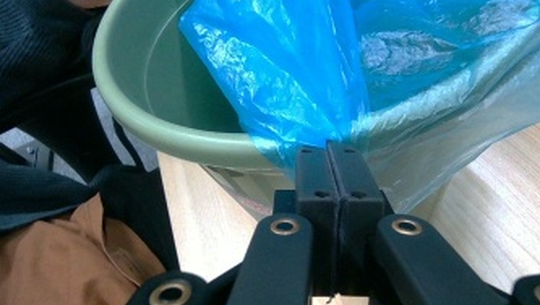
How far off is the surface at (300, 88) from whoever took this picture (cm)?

12.8 cm

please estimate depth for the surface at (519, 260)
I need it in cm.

24.2 cm

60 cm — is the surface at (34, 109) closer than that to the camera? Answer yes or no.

yes

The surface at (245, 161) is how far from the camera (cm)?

13.4 cm

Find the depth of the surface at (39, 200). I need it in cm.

42.8 cm

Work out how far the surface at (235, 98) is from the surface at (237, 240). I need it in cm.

20.3 cm

